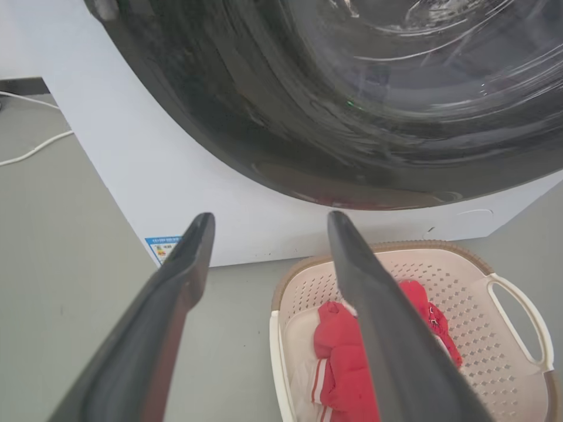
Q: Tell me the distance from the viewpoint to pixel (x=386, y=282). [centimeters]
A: 7 cm
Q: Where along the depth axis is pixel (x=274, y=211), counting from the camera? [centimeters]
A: 38 cm
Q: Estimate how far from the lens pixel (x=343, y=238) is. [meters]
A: 0.09 m
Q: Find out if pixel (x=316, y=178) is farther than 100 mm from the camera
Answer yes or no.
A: Yes
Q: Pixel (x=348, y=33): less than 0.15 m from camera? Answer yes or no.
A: No
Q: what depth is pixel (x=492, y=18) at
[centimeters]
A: 24 cm
